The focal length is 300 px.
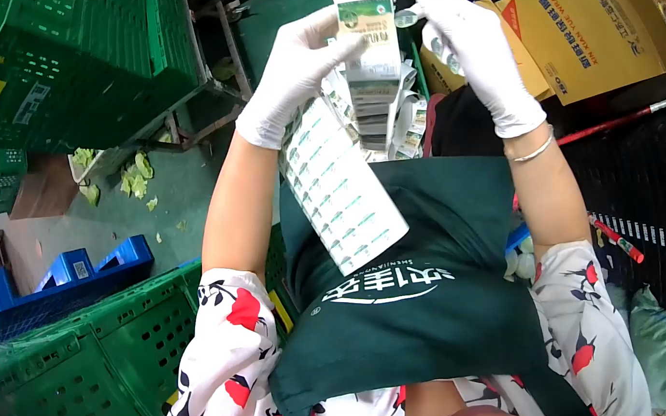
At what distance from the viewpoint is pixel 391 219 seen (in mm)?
281

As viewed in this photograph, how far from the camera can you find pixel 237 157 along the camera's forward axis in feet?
0.98

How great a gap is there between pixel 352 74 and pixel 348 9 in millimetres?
68

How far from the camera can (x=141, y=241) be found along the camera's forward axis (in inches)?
52.35

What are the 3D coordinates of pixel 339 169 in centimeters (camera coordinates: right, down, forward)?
(0.6, -3.7, 28.7)

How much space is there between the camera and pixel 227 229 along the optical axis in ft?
1.05

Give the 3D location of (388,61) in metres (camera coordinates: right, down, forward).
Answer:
(0.054, -0.148, 0.270)

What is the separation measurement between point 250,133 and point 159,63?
1.542 ft

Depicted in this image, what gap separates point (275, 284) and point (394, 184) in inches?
16.62

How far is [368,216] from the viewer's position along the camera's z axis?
11.20 inches

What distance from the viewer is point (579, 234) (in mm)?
269

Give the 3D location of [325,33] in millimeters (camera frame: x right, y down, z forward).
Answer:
(-10, -170, 255)

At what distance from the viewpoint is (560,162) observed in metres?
0.24

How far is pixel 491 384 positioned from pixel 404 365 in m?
0.07

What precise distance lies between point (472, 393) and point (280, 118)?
0.30 m

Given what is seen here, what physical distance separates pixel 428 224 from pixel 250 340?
36.7 centimetres

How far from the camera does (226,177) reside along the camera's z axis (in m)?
0.31

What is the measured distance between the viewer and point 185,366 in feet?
0.73
